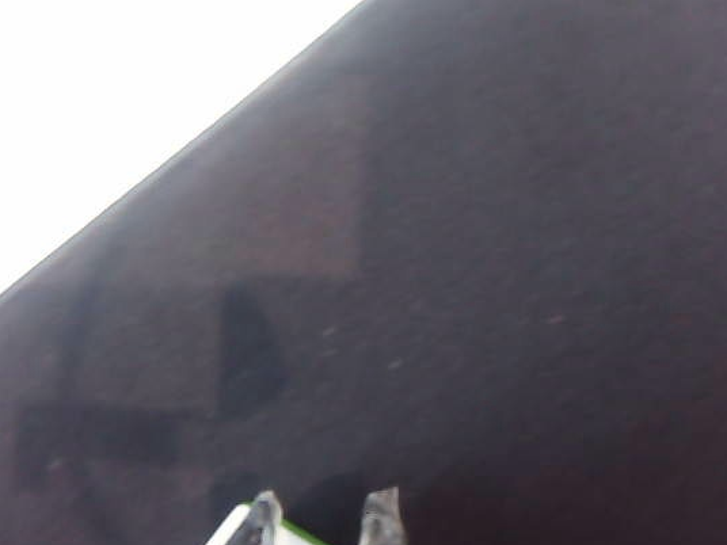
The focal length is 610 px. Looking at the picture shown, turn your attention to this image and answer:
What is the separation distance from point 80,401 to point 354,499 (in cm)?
6.0

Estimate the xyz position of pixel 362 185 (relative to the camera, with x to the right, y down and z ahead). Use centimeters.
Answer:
(0.0, -1.7, 11.9)

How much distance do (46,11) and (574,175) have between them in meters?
0.11

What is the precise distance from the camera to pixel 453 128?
11.6cm

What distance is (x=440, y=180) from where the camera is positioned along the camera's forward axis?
11.7 cm

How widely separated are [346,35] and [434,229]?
0.04 m

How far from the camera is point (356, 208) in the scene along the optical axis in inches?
4.69

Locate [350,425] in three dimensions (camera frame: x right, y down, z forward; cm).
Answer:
(-0.3, 3.0, 12.2)

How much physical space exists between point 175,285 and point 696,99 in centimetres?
10.4

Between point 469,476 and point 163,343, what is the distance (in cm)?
6.7

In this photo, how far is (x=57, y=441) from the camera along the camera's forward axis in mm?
130

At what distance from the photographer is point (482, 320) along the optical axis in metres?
0.12

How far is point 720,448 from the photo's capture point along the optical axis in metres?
0.11

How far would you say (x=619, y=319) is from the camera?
0.11 meters

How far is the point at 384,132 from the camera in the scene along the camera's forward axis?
11.8 centimetres

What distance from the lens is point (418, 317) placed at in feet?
0.39

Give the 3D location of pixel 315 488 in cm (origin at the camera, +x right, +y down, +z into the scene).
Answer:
(-1.0, 4.3, 12.3)
